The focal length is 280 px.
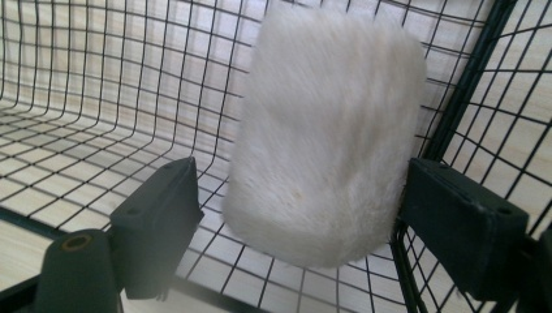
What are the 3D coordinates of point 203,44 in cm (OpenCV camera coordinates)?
(-3.8, -5.9, 14.9)

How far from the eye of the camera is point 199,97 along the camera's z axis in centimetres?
15.7

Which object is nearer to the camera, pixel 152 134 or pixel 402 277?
pixel 402 277

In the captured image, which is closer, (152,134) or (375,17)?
(375,17)

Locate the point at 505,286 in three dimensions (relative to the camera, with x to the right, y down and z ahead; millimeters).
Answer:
(52, 29, 63)

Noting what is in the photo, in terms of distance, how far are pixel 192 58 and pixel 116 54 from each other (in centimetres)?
4.9

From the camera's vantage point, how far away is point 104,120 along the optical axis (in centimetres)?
17.8

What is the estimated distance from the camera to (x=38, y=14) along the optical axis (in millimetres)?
169

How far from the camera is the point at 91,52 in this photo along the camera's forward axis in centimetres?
16.7

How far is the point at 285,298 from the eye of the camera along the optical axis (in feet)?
0.598

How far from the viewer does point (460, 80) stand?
0.124m

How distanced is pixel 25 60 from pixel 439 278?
0.928ft

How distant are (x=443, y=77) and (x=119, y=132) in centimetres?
18.3

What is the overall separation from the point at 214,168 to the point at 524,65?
15.6 centimetres

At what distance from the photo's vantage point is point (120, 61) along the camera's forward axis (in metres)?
0.164

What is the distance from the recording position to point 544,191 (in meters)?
0.130

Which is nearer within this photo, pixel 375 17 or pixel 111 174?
pixel 375 17
